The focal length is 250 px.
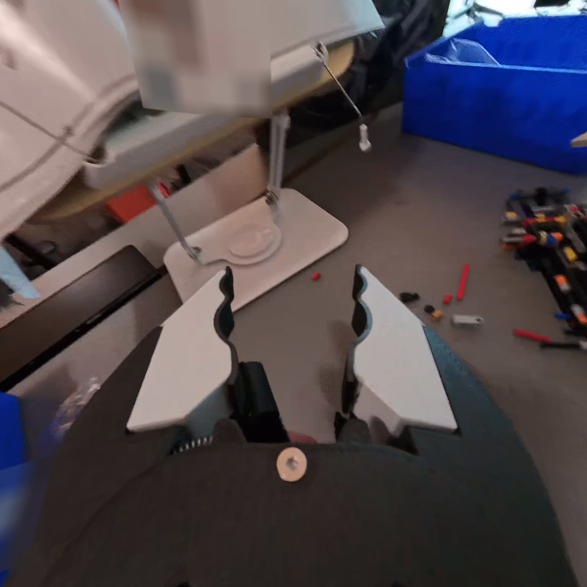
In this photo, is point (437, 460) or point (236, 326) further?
point (236, 326)

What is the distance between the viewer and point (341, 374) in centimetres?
22.3

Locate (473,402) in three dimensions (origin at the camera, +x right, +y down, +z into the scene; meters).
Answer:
(0.047, 0.029, 0.065)

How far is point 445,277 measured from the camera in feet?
0.861

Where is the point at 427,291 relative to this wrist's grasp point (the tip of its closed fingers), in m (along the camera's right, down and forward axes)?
(0.139, 0.013, 0.105)

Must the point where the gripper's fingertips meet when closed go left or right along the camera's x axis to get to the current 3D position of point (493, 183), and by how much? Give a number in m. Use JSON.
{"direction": "right", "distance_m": 0.269}

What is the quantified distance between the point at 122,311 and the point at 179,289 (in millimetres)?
77

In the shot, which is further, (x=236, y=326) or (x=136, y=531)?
(x=236, y=326)

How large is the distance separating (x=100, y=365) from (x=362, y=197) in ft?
1.298

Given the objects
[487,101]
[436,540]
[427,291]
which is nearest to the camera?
[436,540]

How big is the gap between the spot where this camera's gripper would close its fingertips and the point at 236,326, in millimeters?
145

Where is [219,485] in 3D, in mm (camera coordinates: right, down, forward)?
(-14, 36, 46)

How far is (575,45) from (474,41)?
5.77 inches

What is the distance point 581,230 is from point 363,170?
272mm

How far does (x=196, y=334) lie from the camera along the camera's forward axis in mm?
86

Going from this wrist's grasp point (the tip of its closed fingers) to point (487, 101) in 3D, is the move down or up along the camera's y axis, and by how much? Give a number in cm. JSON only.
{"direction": "up", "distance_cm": 24.3}

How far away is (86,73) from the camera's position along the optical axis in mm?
132

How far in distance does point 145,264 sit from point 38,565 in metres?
0.371

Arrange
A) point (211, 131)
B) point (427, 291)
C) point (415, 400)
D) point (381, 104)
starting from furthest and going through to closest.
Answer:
point (381, 104)
point (427, 291)
point (211, 131)
point (415, 400)

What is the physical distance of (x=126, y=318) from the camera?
12.01 inches

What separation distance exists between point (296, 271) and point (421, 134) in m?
0.357

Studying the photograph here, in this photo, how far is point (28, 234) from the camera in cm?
204.5

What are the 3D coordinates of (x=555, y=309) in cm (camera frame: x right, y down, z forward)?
(23.8, 1.4, 22.3)

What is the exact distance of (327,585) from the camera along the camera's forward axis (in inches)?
1.43

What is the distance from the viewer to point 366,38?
1.360ft

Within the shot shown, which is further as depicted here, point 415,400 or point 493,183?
point 493,183

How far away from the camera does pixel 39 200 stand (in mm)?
144
